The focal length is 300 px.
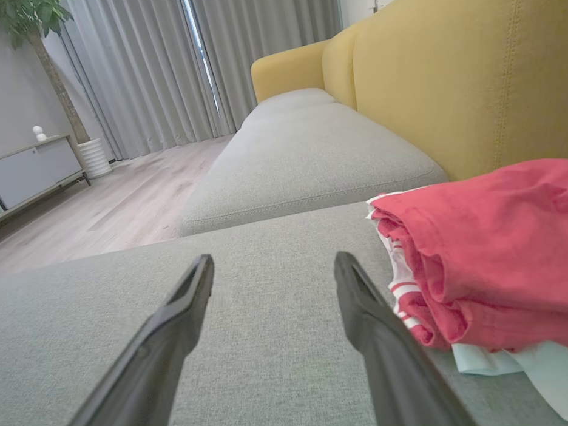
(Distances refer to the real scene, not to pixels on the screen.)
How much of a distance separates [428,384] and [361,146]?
666 mm

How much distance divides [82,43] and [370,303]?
167.41 inches

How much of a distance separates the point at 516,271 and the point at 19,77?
367.0 cm

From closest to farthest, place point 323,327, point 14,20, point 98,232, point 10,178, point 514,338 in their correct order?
point 514,338, point 323,327, point 98,232, point 10,178, point 14,20

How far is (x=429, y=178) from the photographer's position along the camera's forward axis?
1.849 ft

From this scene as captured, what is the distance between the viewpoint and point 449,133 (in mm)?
597

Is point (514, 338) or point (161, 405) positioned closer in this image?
point (161, 405)

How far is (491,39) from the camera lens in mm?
461

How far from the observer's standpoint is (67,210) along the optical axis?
2166 mm

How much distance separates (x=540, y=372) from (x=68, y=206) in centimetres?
282.1

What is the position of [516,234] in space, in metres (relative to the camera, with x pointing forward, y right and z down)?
(0.179, 0.137, 0.013)

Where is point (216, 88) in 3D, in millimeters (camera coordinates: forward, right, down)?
(3441, -754, -1386)

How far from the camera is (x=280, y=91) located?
2.667 m

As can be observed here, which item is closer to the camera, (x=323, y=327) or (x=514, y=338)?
(x=514, y=338)

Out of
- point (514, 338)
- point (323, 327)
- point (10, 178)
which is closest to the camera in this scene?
point (514, 338)

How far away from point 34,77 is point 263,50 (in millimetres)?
2228

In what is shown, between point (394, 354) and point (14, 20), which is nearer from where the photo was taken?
point (394, 354)

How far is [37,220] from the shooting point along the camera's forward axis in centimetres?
209.7

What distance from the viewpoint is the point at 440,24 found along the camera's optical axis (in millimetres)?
588

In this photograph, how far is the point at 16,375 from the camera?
22.4 centimetres

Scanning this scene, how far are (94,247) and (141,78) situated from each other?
2.634 meters

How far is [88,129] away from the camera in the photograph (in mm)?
3280

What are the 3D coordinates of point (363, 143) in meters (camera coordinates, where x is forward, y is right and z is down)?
(0.709, 0.180, -0.157)
